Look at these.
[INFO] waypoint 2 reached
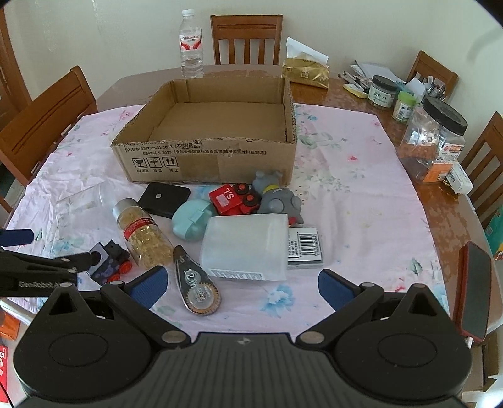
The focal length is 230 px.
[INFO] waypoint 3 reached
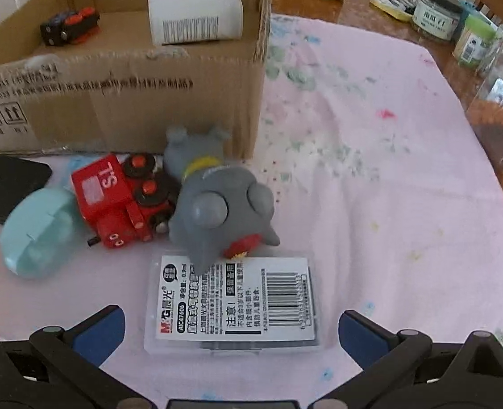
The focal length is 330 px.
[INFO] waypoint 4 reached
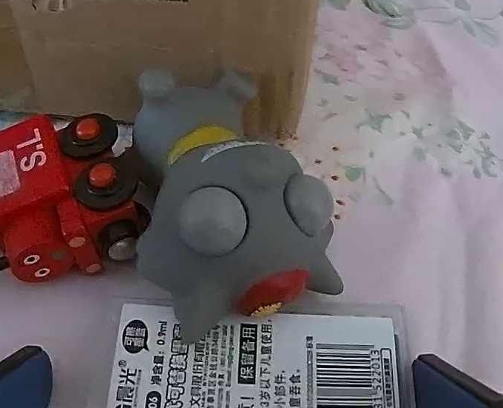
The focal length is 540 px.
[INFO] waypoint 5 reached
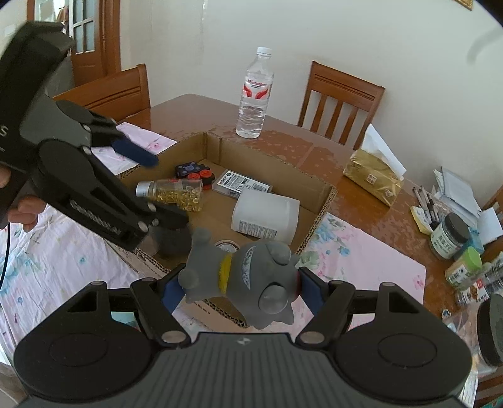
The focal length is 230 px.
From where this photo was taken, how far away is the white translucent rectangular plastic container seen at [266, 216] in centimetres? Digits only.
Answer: 29.7
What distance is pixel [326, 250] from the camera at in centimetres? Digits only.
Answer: 33.6
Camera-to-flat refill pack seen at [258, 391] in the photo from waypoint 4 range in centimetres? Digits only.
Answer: 13.6
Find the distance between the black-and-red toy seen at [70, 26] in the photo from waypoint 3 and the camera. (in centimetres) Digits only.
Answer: 26.3
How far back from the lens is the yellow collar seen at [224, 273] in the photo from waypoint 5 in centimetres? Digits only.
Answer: 12.1
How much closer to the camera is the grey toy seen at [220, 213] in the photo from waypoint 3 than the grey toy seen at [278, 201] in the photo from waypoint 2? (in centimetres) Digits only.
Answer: 10.9
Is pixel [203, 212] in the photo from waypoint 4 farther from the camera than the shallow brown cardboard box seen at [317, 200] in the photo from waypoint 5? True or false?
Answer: False.
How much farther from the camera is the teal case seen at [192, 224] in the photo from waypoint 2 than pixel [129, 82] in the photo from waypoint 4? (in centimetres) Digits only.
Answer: 8.6
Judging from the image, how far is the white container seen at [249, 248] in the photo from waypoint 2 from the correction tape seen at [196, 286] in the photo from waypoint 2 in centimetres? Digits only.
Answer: 7.2
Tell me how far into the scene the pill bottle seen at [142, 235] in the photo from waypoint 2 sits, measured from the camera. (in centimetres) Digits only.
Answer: 23.6
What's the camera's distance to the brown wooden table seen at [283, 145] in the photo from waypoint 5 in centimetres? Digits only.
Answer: 53.8
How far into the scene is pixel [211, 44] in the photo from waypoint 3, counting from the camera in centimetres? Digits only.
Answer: 28.0
